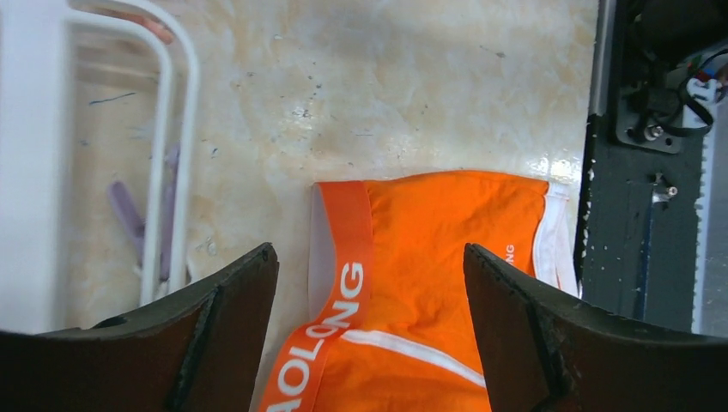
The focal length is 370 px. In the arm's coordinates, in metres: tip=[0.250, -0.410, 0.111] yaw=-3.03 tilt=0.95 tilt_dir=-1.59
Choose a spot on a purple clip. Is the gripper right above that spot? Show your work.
Purple clip: at (119, 196)
Going straight down, the gripper lands at: (350, 248)
Error right in the picture ~ -0.118 m
Error up in the picture ~ 0.025 m
Picture right, in the arm's axes = (cos(yaw), sin(yaw)) = (cos(-3.03), sin(-3.03)) = (-0.994, -0.111)
Picture up, in the arm's axes = (-sin(yaw), cos(yaw)) = (0.111, -0.994)
Move = error right * picture right + error up * picture up = -0.118 * (-0.994, -0.111) + 0.025 * (0.111, -0.994) = (0.120, -0.012) m
Target = tip + move = (0.250, -0.410) + (0.120, -0.012) = (0.370, -0.422) m
Distance to move = sqrt(0.120**2 + (-0.012)**2) = 0.121 m
Lined up (within 0.02 m)? 0.121 >= 0.02, so no
